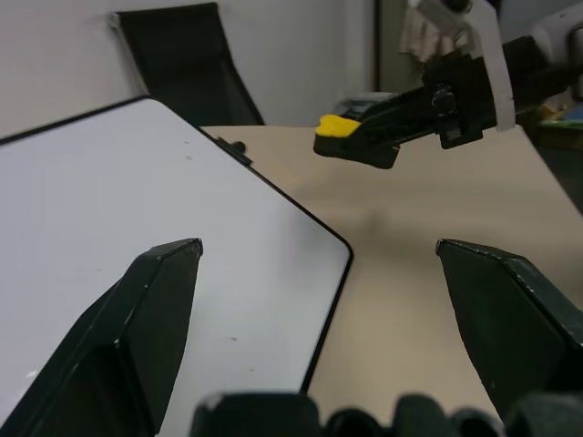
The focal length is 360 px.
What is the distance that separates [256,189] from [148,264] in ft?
0.67

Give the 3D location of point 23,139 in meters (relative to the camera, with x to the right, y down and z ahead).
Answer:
(-0.153, -0.046, 0.201)

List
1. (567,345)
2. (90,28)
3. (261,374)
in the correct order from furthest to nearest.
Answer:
(90,28) → (261,374) → (567,345)

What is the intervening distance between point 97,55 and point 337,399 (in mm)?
941

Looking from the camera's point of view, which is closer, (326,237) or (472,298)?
(472,298)

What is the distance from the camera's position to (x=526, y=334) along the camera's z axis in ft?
0.22

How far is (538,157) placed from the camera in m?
0.43

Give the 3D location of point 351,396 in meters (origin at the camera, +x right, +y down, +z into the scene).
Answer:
(0.032, 0.096, 0.194)

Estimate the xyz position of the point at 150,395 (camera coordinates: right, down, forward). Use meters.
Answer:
(-0.026, 0.033, 0.066)

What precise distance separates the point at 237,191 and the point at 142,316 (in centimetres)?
20.4

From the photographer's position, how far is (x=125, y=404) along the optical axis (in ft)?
0.21

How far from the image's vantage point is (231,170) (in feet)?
0.91

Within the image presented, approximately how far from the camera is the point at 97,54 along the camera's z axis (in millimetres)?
838

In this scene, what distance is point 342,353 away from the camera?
0.22 meters

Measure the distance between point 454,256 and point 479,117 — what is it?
0.17 m

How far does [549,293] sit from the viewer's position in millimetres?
66

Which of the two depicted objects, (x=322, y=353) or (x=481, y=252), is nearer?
(x=481, y=252)

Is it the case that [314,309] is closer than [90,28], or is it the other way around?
[314,309]

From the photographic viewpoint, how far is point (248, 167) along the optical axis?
288 mm

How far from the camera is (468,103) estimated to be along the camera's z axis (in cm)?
22.3

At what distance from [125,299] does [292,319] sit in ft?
0.53

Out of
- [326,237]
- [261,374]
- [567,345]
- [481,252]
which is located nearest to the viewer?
[567,345]
